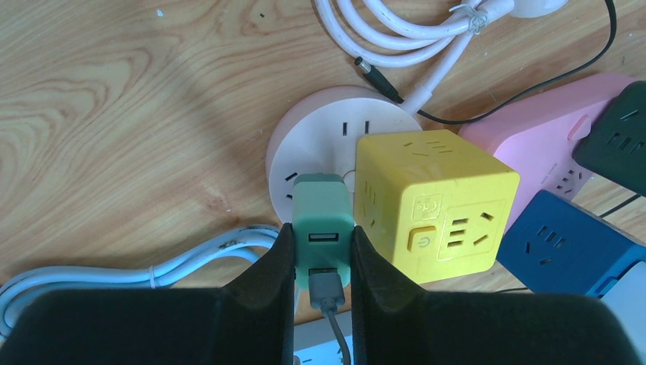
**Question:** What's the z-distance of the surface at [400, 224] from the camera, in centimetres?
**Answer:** about 14.3 cm

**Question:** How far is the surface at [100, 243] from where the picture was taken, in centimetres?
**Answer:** about 21.3 cm

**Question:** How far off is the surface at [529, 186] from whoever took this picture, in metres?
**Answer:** about 0.215 m

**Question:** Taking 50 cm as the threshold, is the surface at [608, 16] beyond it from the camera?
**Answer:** no

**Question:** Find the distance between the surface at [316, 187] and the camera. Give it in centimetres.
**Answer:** about 15.2 cm

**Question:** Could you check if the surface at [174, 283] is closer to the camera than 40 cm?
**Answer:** yes

